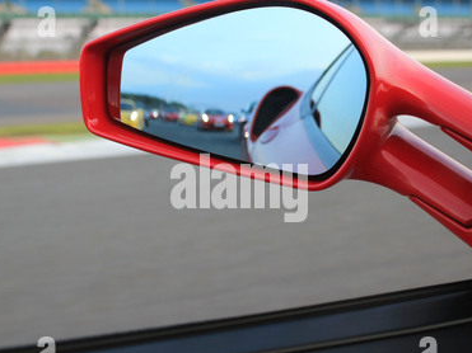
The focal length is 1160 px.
the mirror glass @ (251, 88) overall length ... 17 centimeters
depth of the mirror glass @ (251, 88) ... 80 centimeters
